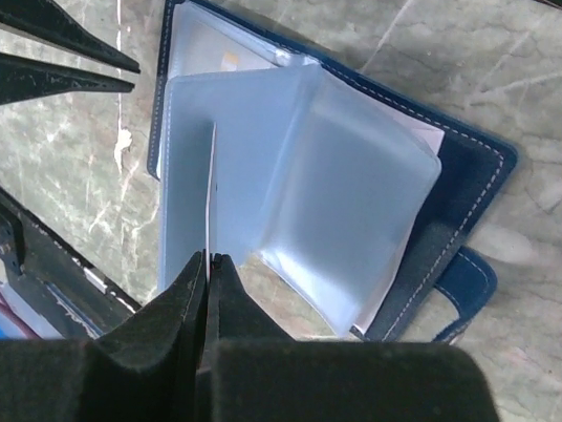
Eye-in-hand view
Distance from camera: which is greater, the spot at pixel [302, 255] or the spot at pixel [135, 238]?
The spot at pixel [135, 238]

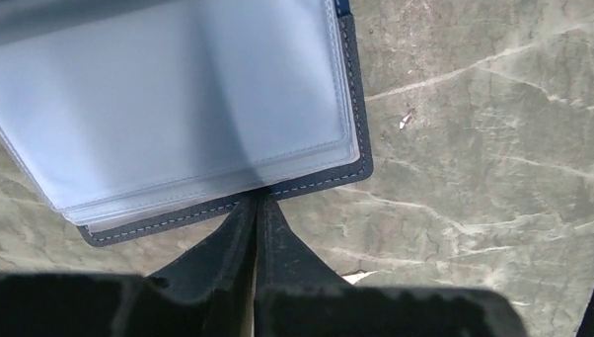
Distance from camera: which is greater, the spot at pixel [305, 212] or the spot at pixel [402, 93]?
The spot at pixel [305, 212]

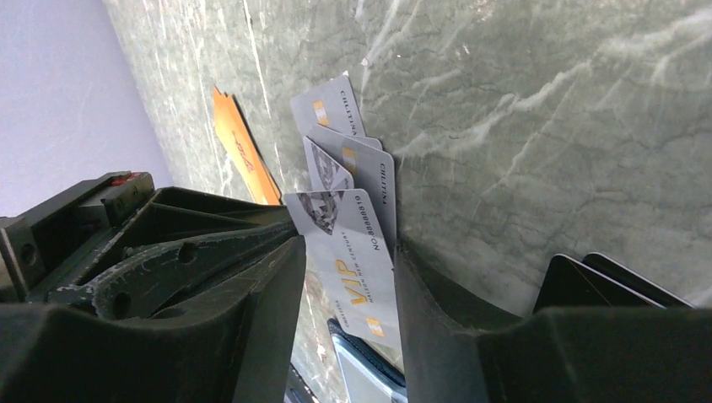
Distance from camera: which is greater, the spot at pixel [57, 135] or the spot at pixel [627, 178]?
The spot at pixel [57, 135]

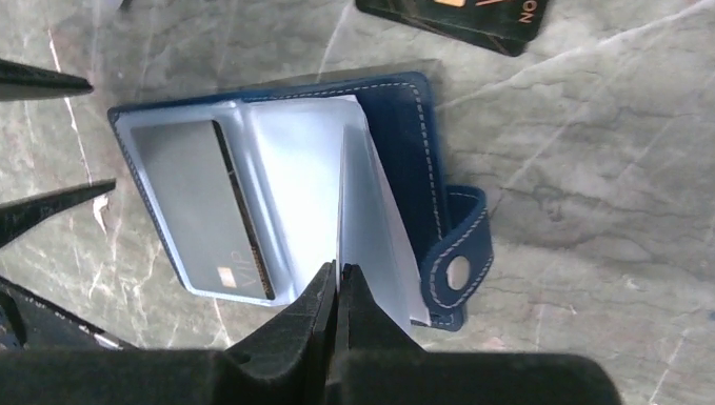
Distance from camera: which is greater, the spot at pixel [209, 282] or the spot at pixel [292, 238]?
The spot at pixel [209, 282]

